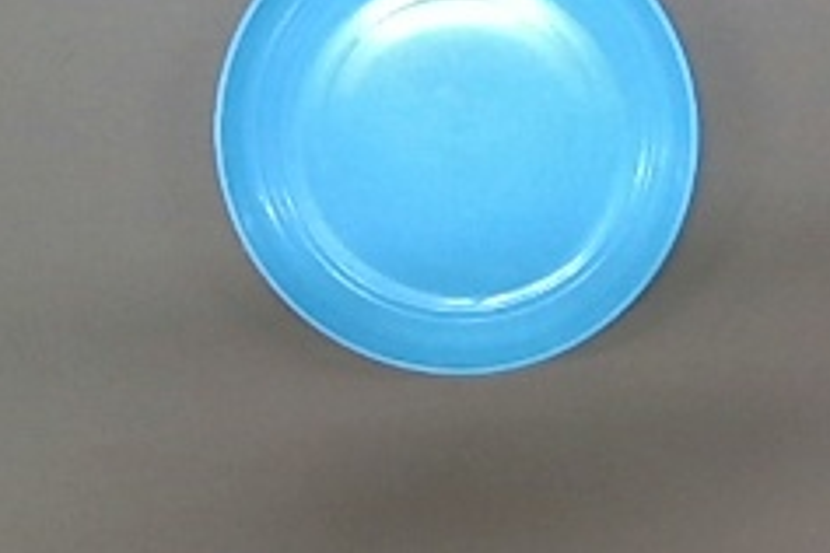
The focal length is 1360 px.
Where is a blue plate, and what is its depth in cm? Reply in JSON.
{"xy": [460, 103], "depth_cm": 57.1}
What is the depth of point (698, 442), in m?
0.614
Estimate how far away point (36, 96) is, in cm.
57.1
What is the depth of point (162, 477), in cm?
60.8
